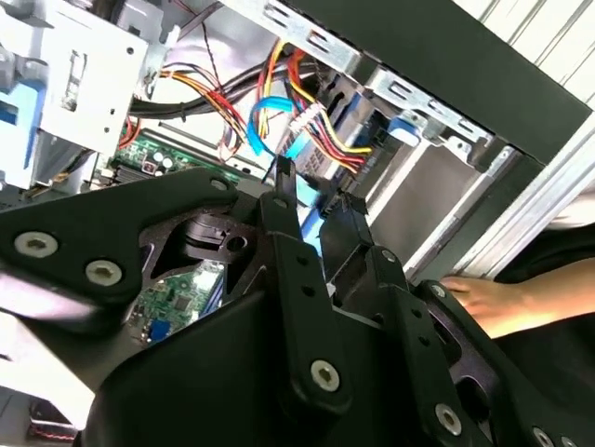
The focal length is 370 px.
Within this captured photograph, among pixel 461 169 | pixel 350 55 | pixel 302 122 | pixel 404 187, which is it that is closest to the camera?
pixel 350 55

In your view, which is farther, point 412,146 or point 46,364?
point 412,146

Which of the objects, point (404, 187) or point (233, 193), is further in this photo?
point (404, 187)

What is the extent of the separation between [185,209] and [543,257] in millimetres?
880

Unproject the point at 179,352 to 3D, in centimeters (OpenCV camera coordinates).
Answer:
(-2.0, 2.3, 6.3)

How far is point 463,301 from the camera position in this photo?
0.490m

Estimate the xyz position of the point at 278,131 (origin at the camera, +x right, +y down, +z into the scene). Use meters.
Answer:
(-0.017, -0.086, 0.355)

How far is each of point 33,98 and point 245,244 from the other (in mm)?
131

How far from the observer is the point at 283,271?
0.276 ft

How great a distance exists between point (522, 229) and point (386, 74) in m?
0.398

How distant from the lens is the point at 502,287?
1.621 ft

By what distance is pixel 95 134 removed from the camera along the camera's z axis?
183 mm

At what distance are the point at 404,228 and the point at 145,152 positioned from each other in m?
0.244

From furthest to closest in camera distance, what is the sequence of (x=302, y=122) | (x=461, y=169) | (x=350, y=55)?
(x=461, y=169)
(x=302, y=122)
(x=350, y=55)

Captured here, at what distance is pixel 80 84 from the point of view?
0.170m

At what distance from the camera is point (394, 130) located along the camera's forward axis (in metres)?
0.203

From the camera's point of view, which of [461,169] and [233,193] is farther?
[461,169]

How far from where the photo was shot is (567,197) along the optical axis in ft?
1.504

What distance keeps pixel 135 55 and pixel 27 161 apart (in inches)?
3.06

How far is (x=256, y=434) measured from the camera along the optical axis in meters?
0.057

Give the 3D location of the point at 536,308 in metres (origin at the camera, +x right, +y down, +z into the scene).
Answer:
(0.312, 0.113, 0.472)

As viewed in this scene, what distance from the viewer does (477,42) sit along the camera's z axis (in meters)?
0.173

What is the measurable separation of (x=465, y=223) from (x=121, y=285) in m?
0.216
